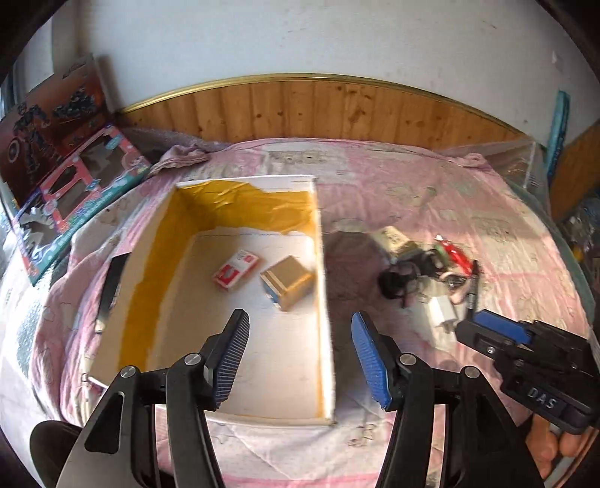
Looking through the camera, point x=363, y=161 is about 0.602 metres away.
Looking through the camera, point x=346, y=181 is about 0.531 metres away.
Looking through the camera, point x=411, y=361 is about 0.073 metres away.
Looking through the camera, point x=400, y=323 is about 0.297 metres away.
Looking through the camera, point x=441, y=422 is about 0.194 metres away.
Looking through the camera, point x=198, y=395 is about 0.060 metres away.
